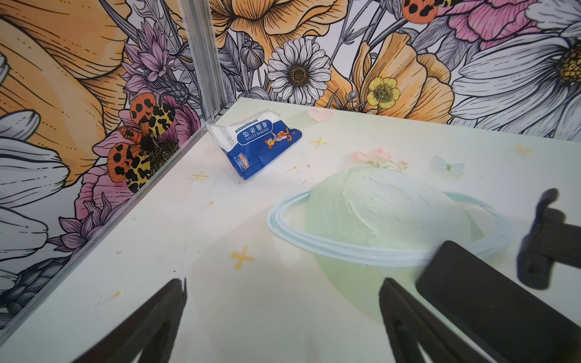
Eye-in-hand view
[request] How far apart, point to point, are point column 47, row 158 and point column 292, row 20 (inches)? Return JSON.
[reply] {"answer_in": 14.7}
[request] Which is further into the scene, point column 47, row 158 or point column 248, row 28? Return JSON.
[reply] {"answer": "point column 248, row 28"}
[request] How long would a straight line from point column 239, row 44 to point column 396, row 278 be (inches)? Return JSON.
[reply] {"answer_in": 16.9}
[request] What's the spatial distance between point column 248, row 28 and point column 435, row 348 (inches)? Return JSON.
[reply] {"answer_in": 17.5}
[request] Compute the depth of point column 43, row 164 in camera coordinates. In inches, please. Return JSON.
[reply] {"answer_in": 7.9}
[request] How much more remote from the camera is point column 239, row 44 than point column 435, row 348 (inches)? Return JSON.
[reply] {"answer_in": 12.8}
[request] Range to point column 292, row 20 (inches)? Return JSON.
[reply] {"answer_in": 13.8}
